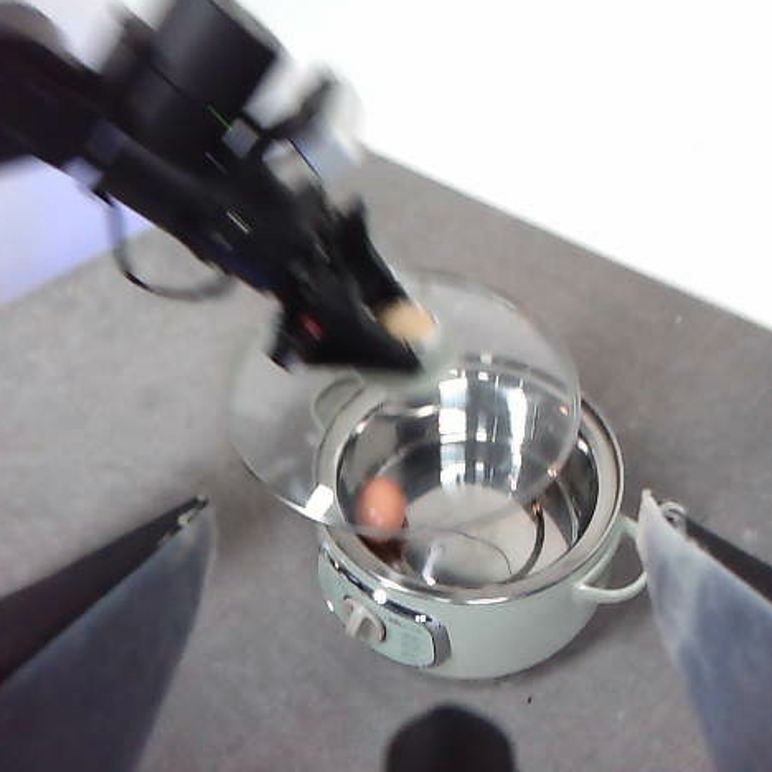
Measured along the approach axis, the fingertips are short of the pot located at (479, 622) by 0.292 m.
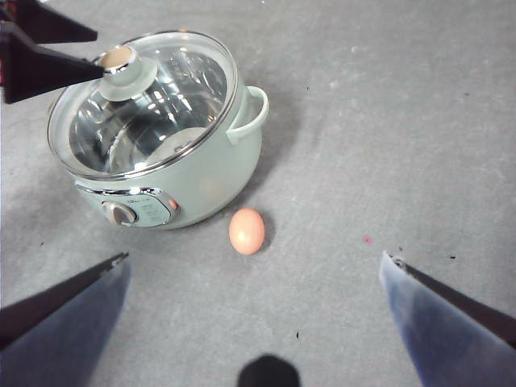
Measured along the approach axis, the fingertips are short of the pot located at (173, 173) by 0.250 m.
